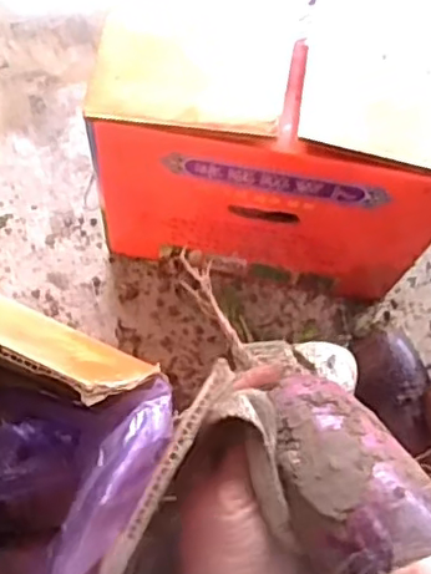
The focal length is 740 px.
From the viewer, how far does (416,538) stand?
346 mm

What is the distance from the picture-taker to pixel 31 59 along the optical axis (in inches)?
32.73

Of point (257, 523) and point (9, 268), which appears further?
point (9, 268)

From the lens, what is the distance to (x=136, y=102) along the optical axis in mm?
531

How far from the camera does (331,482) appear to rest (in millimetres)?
363

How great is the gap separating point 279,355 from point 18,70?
53.7cm

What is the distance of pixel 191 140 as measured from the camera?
21.41 inches

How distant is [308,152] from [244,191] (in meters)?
0.069

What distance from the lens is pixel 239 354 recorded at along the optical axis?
1.455ft

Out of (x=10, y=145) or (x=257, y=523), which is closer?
(x=257, y=523)

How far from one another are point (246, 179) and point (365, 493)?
28.3 centimetres

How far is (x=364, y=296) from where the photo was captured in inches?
29.21

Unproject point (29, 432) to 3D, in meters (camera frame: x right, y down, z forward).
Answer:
(-0.148, 0.115, 0.567)

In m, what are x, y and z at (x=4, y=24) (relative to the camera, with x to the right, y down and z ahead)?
(-0.240, -0.295, 0.845)

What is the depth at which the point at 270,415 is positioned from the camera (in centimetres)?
39.1

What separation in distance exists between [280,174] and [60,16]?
1.403 feet

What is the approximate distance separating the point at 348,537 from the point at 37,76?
0.642m

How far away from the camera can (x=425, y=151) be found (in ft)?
1.741

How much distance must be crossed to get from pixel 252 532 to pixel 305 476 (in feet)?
0.133

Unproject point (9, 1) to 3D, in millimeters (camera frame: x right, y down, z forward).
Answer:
(-236, -322, 852)
